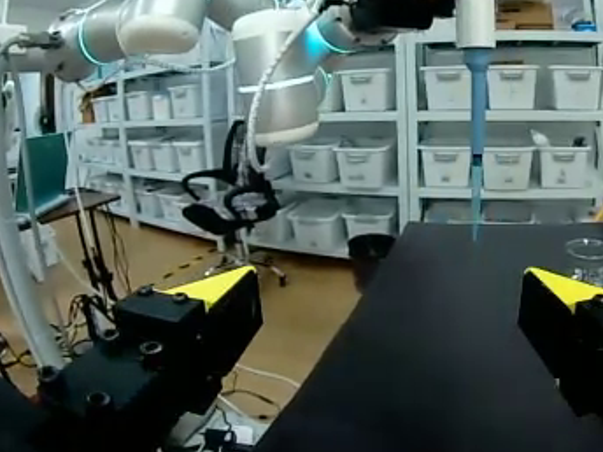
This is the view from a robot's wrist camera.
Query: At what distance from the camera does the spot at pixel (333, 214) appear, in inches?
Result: 89.2 inches.
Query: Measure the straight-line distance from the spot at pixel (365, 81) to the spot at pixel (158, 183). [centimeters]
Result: Around 226.4 centimeters.
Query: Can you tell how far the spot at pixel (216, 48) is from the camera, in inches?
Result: Roughly 95.3 inches.
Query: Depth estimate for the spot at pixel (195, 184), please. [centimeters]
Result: Maybe 271.0 centimeters.
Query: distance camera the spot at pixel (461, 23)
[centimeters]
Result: It's 21.1 centimeters away.
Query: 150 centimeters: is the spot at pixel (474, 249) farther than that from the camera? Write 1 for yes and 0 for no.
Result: 0
